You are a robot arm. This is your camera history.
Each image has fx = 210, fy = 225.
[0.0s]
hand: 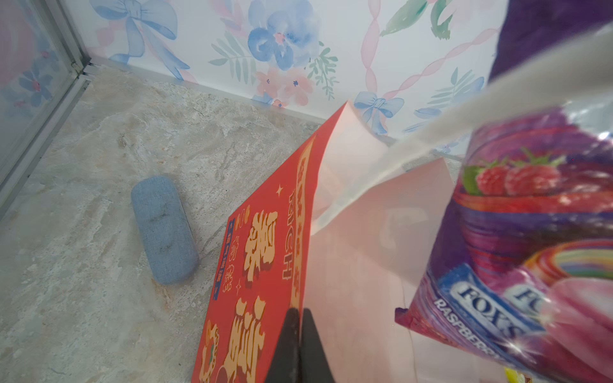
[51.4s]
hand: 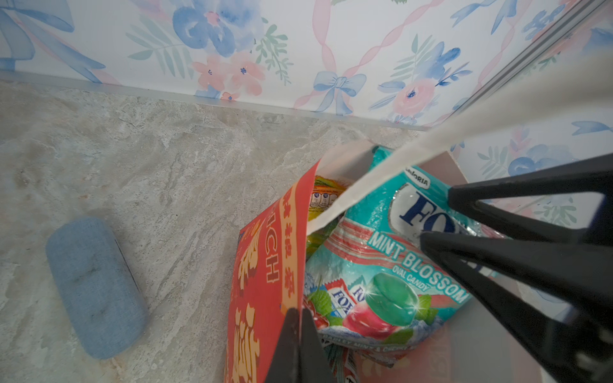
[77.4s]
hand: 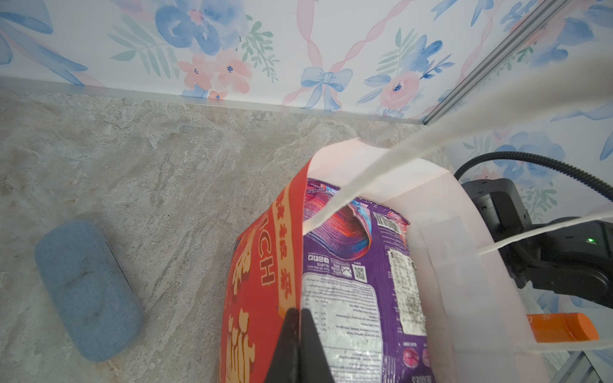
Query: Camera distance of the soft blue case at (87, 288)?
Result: I'd estimate 24.0 cm.
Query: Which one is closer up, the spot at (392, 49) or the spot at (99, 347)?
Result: Looks like the spot at (99, 347).
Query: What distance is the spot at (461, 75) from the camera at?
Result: 69.3 cm or so.
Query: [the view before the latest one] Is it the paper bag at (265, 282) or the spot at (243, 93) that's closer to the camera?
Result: The paper bag at (265, 282) is closest.
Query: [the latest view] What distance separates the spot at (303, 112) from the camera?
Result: I'd estimate 57.5 cm.
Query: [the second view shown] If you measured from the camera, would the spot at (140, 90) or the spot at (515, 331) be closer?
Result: The spot at (515, 331), I think.
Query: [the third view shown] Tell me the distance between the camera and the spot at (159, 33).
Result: I'd say 36.8 cm.
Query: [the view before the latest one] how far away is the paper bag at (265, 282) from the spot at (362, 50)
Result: Close to 53.1 cm.
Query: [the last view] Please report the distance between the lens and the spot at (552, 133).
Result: 57.0 cm.
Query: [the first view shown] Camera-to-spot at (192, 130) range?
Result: Close to 43.5 cm.
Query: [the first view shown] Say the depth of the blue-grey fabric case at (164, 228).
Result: About 30.5 cm from the camera.
